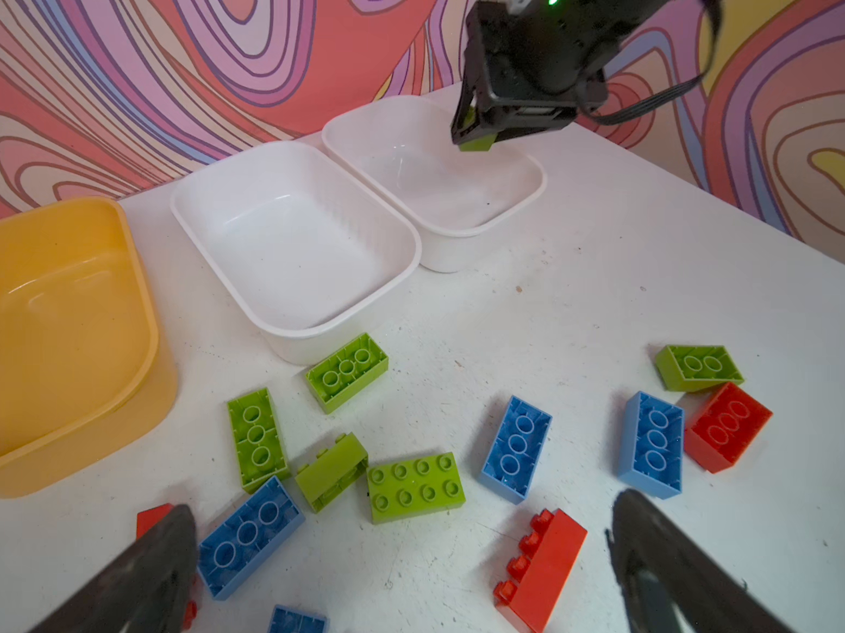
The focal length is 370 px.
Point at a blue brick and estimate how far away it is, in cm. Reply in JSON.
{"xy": [263, 523], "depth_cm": 23.4}
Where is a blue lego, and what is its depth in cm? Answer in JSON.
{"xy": [509, 467], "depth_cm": 26.3}
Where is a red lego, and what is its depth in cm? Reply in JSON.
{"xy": [734, 417], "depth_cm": 27.6}
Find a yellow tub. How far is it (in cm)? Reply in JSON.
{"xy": [31, 367], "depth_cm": 32.2}
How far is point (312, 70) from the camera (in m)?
0.536
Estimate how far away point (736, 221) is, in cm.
43.2
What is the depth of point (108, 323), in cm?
35.0
